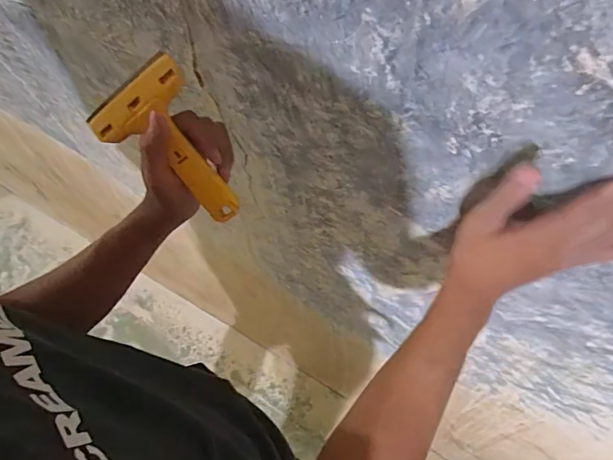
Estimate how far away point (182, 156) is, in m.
0.39
